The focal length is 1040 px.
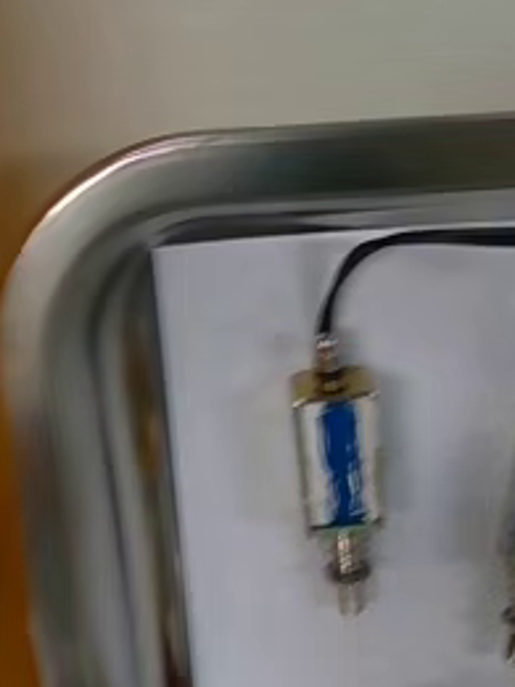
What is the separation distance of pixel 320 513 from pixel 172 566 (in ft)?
0.124

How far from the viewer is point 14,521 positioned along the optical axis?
0.711 feet

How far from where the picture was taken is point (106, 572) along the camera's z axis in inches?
7.82

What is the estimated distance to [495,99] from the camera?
194mm

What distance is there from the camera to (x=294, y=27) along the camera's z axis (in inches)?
7.51

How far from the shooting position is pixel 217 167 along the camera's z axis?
169 millimetres

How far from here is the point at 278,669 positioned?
0.742ft

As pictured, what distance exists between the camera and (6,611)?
0.222 meters

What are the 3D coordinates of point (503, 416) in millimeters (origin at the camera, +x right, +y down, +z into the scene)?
(50, 15, 210)

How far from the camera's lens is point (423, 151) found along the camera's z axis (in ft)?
0.549

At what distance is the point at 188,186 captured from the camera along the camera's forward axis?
6.69 inches

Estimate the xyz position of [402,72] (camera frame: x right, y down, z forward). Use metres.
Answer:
(0.027, -0.050, 0.193)

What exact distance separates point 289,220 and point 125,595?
81 millimetres

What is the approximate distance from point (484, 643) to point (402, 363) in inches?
2.66

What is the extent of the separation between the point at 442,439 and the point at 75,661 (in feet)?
0.275

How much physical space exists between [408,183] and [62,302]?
0.061 meters

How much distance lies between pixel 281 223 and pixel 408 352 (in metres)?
0.037

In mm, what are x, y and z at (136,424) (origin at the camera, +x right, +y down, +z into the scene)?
(-24, 16, 205)
